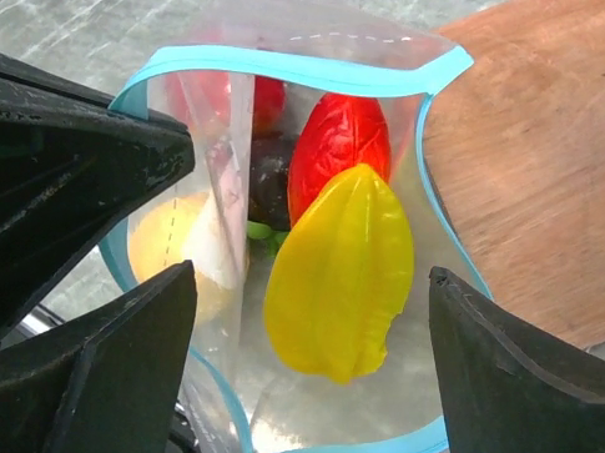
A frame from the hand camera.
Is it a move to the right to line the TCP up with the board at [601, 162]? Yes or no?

Yes.

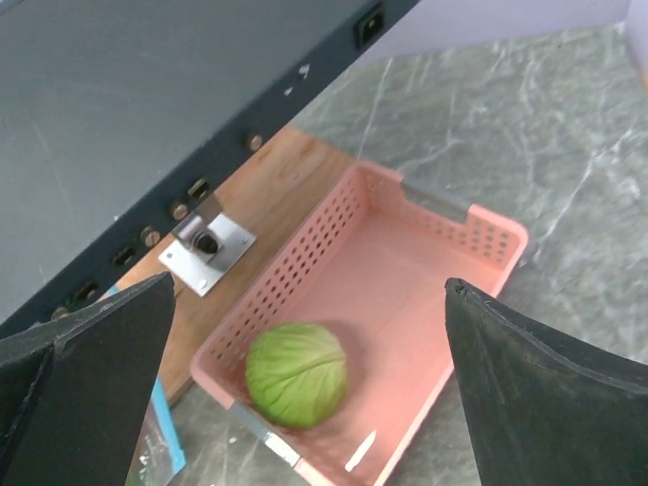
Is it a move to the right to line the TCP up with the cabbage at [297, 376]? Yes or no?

No.

